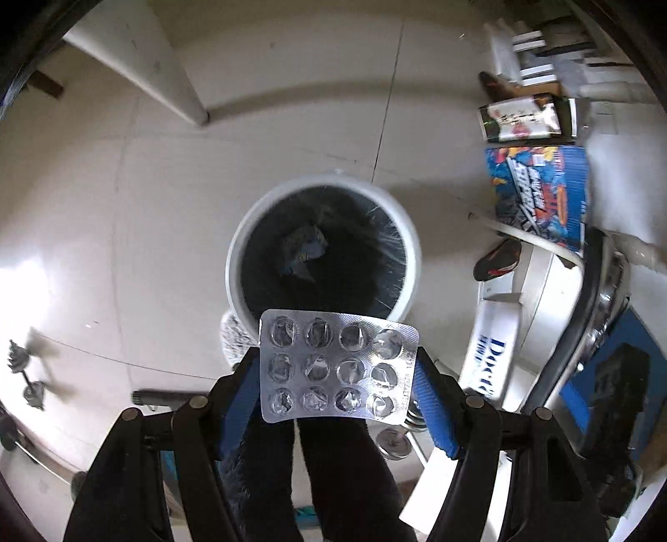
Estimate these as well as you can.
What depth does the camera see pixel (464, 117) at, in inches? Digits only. 21.6
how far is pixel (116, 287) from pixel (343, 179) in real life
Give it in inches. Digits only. 23.1
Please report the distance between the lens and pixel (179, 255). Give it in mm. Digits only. 486
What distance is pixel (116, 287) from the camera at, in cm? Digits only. 45.4
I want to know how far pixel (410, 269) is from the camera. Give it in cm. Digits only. 34.1
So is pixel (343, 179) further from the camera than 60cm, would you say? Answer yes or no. No
